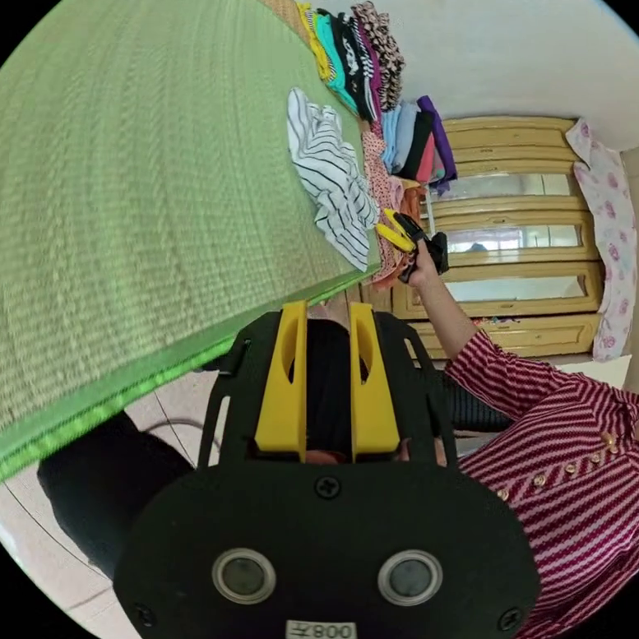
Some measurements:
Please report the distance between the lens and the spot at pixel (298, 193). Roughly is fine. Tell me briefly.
Looks like 34 cm.
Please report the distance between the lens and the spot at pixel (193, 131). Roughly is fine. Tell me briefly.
Looks like 18 cm.
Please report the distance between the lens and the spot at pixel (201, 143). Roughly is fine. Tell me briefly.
Looks like 19 cm.
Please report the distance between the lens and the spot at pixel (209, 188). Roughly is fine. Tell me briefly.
Looks like 21 cm.
